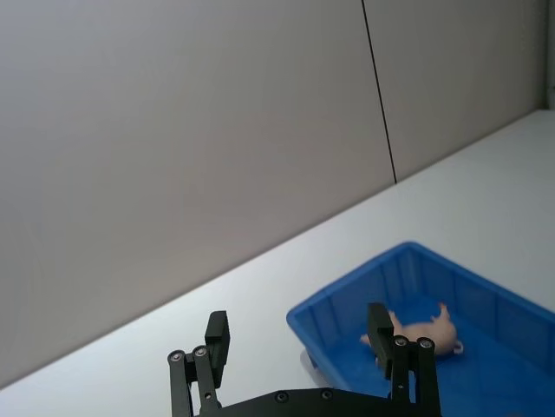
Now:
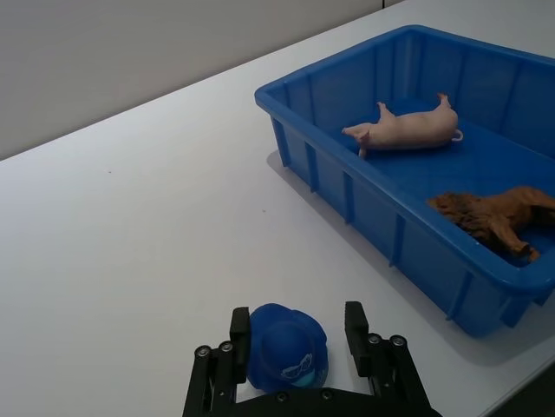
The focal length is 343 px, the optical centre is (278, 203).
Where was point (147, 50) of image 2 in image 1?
[204, 246]
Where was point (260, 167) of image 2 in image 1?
[294, 367]
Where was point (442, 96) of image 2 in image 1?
[442, 306]
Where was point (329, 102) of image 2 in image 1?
[348, 310]
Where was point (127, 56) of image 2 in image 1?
[188, 253]
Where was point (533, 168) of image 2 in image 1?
[531, 385]
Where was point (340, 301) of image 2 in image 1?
out of view
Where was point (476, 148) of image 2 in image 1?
[478, 357]
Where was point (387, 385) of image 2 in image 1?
on the gripper
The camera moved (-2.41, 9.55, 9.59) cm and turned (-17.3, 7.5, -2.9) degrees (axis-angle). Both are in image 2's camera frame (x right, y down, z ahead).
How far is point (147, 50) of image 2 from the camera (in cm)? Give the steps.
Same point in image 1: (204, 246)
Lens distortion: small
With the camera's turn undone = (204, 246) rotated by (17.3, -7.5, 2.9) degrees = (155, 136)
Disparity in y = 136 - 50 = 86 px
Pixels from centre = 136 - 203 = -67 px
Depth = (focal length * move down - pixels from centre * move ahead) / disparity = (343 * 9.55 - (-67) * 9.59) / 86 = (3275.65 - (-642.53)) / 86 = 3918.18 / 86 = 45.6 cm
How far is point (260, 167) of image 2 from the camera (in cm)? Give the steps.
Same point in image 1: (294, 367)
Lens distortion: small
With the camera's turn undone = (294, 367) rotated by (17.3, -7.5, 2.9) degrees = (244, 252)
Disparity in y = 252 - 167 = 85 px
Pixels from centre = 252 - 203 = 49 px
Depth = (focal length * move down - pixels from centre * move ahead) / disparity = (343 * 9.55 - 49 * 9.59) / 85 = (3275.65 - 469.91) / 85 = 2805.74 / 85 = 33.0 cm
